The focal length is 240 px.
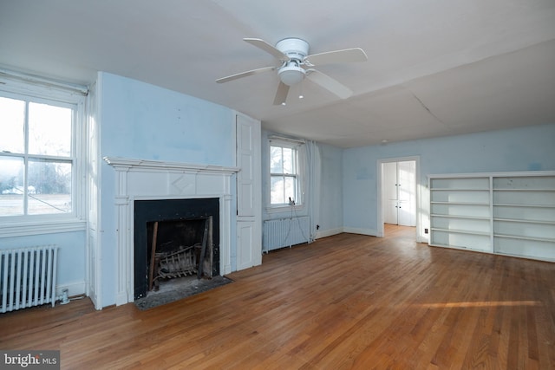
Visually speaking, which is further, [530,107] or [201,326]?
[530,107]

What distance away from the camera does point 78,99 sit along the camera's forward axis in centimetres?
302

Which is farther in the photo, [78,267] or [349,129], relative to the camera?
[349,129]

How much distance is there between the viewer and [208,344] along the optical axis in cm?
204

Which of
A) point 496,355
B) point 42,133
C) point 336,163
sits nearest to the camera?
point 496,355

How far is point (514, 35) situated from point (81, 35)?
3578mm

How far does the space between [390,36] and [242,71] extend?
1.43 m

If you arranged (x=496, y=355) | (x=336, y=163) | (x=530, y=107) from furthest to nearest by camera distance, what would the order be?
(x=336, y=163) > (x=530, y=107) > (x=496, y=355)

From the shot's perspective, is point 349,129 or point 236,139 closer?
point 236,139

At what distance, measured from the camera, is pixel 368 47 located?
217 centimetres

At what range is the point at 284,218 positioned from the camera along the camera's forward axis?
542 cm

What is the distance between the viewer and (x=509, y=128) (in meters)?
4.85

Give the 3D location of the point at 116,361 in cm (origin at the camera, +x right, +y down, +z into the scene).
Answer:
(-121, 133, 182)

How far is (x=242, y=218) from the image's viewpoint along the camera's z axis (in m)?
3.92

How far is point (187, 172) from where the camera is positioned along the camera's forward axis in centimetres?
325

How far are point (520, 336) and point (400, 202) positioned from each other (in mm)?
7188

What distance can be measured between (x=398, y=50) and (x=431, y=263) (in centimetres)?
362

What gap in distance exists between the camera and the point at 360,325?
2326 millimetres

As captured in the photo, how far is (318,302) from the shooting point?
9.13 ft

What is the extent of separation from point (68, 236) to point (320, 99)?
359 cm

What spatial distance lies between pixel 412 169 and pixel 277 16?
331 inches

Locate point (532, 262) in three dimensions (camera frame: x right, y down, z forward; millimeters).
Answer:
(4560, 1383, 4332)

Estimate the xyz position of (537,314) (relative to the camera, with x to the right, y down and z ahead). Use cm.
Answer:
(267, 134, 249)
